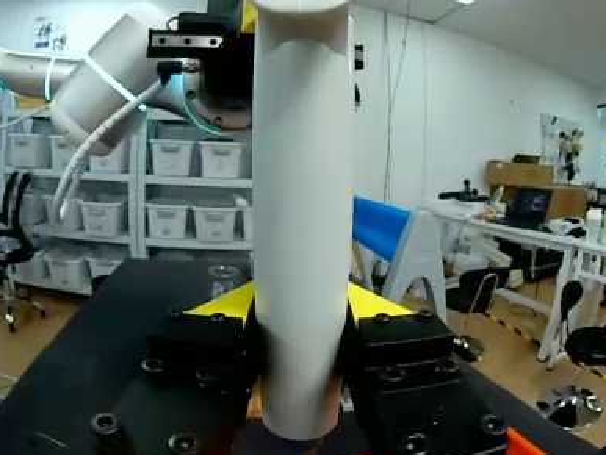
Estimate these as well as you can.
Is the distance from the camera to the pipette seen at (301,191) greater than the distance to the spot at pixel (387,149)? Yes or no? No
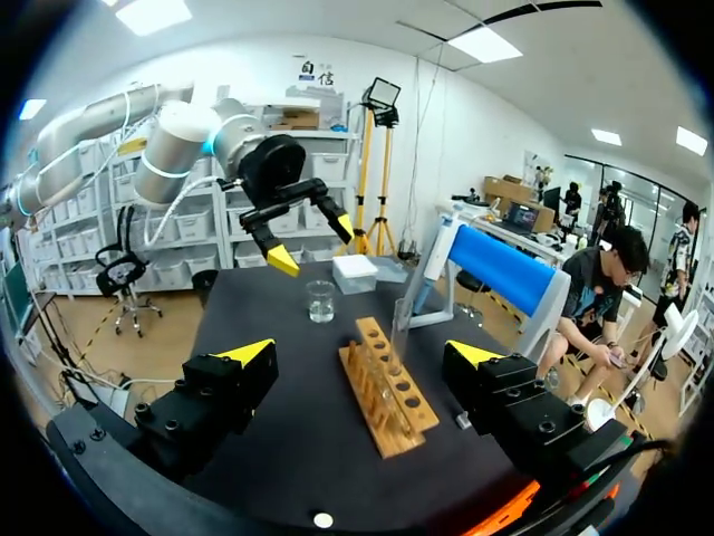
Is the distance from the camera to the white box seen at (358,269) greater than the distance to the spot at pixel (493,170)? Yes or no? No
